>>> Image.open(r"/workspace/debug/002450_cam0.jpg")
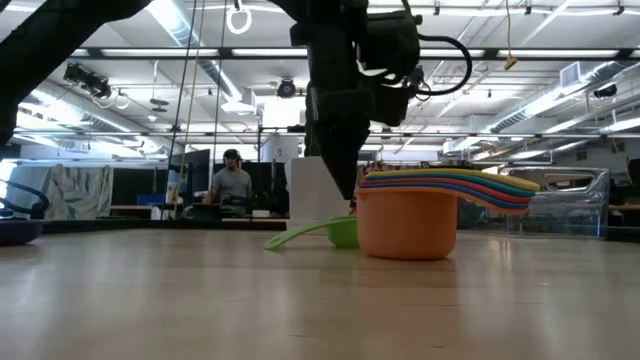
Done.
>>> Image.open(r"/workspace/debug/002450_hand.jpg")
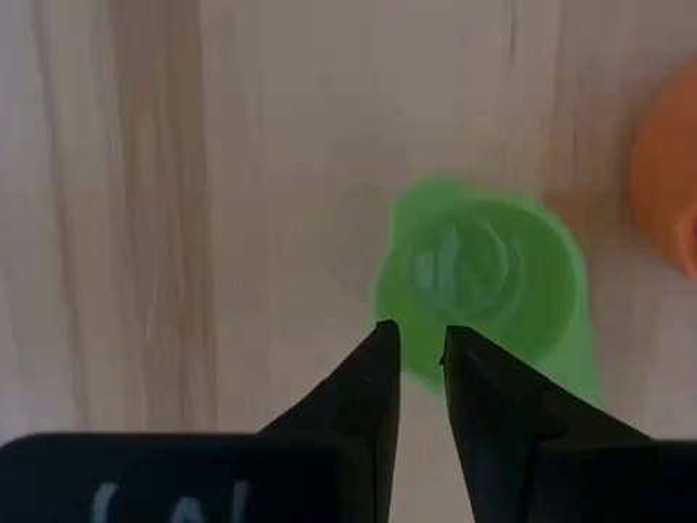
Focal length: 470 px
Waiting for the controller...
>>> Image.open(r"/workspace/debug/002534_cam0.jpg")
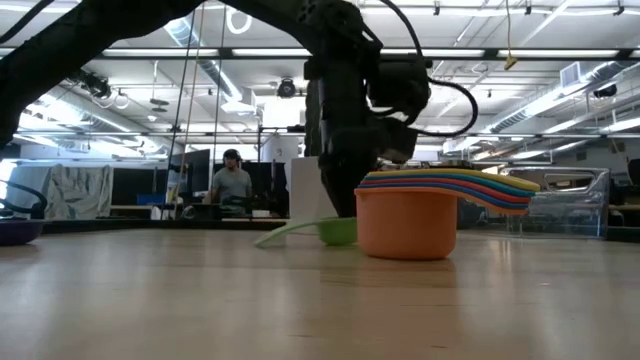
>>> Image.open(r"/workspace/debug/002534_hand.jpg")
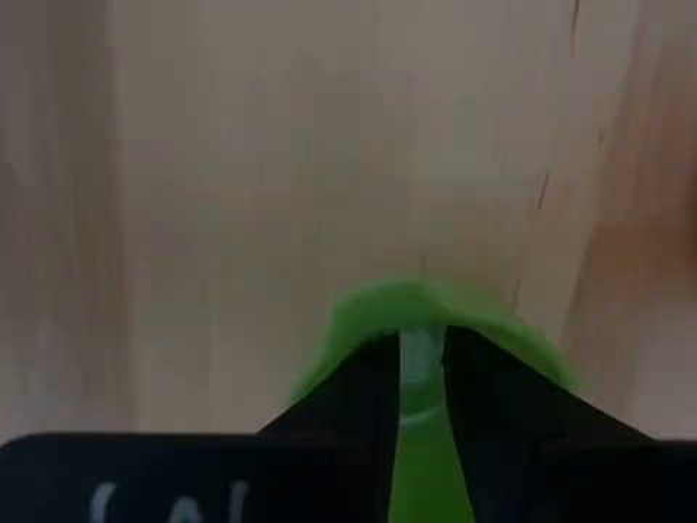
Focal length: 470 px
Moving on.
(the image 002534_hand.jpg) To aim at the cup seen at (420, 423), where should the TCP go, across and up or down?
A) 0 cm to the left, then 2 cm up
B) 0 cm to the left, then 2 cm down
B) 0 cm to the left, then 2 cm down

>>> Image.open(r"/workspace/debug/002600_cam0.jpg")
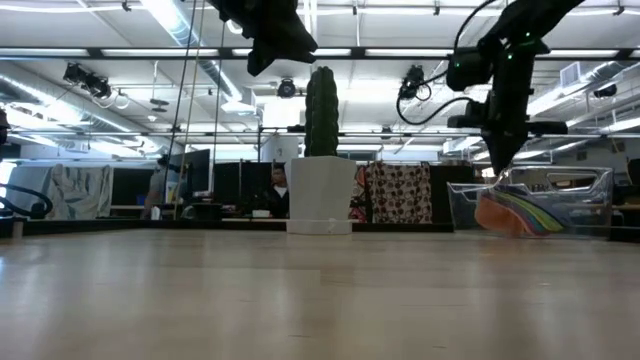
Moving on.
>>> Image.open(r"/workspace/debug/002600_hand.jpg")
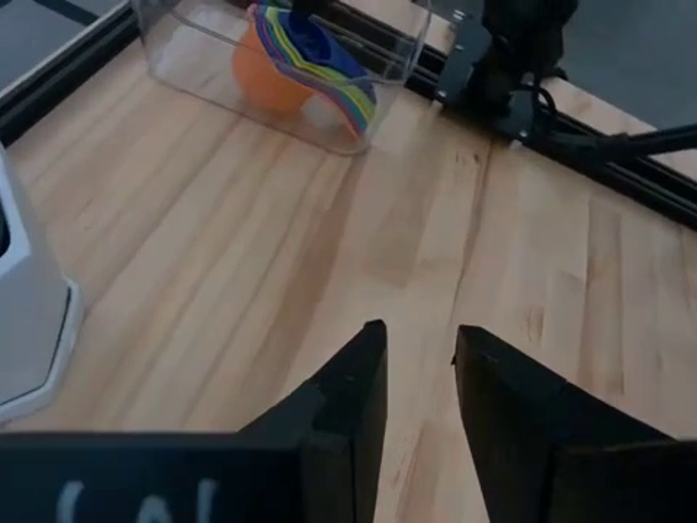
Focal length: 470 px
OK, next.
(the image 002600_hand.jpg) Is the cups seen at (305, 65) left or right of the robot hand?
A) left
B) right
A) left

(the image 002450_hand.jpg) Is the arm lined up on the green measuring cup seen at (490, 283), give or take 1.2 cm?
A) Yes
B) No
B) No

